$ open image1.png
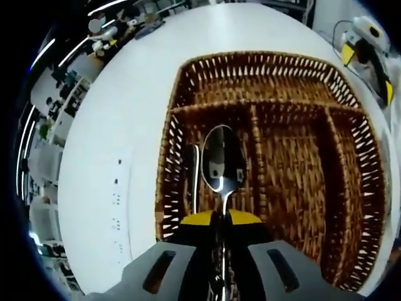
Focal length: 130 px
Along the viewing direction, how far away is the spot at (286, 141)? 132 mm
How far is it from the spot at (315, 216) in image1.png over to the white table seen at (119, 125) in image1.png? 328 mm
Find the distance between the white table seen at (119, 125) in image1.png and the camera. 201 mm
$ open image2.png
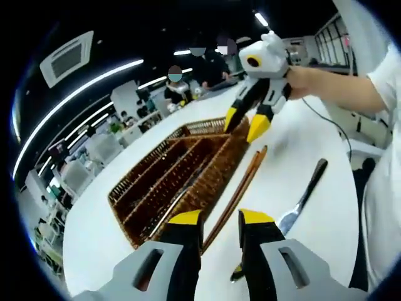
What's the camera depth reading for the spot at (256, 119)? 192 mm
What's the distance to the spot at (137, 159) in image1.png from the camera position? 165 mm
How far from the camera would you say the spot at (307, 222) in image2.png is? 115 mm
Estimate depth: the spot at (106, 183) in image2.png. 436 mm
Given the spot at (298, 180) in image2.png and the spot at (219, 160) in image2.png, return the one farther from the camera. The spot at (219, 160) in image2.png
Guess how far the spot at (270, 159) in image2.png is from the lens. 229 mm
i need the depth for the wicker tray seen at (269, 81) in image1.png 164 mm
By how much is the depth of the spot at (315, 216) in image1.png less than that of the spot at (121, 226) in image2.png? 46 mm
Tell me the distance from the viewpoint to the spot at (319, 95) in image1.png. 142 mm
